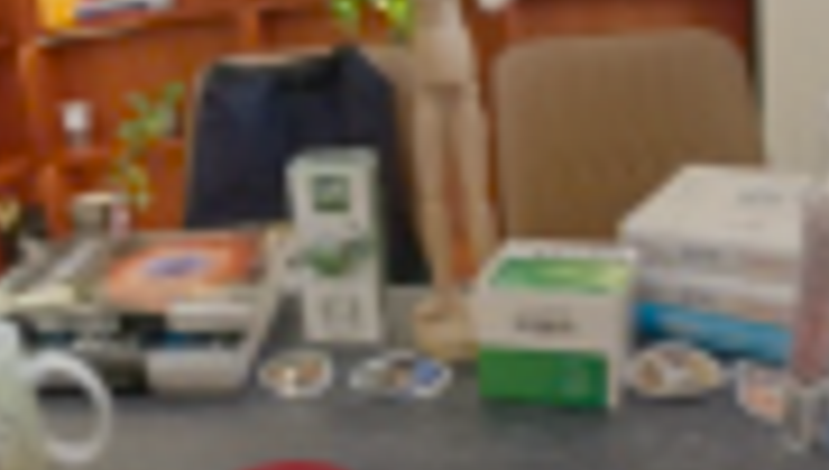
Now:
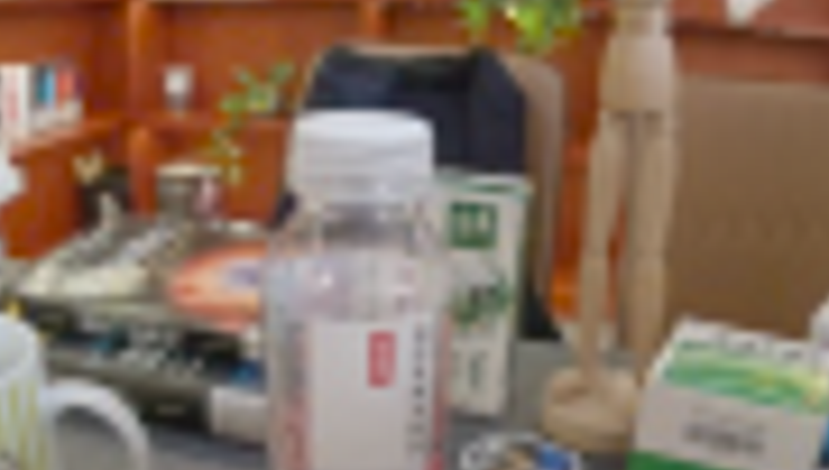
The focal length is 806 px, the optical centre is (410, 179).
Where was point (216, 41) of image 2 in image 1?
[106, 72]
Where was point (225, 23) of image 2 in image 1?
[112, 53]
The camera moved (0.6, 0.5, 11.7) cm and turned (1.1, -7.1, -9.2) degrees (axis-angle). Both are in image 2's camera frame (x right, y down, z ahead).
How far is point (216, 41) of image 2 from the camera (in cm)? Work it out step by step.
Same point in image 1: (106, 72)
Lens distortion: too large to triangulate
Estimated depth ~ 259.3 cm
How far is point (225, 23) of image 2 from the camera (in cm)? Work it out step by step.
Same point in image 1: (112, 53)
Lens distortion: too large to triangulate
Estimated depth ~ 257.0 cm
